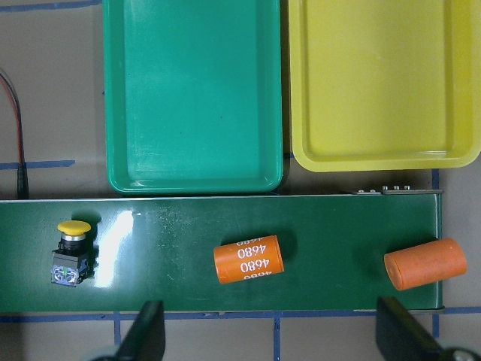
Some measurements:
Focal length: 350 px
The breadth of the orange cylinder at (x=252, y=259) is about 46 mm.
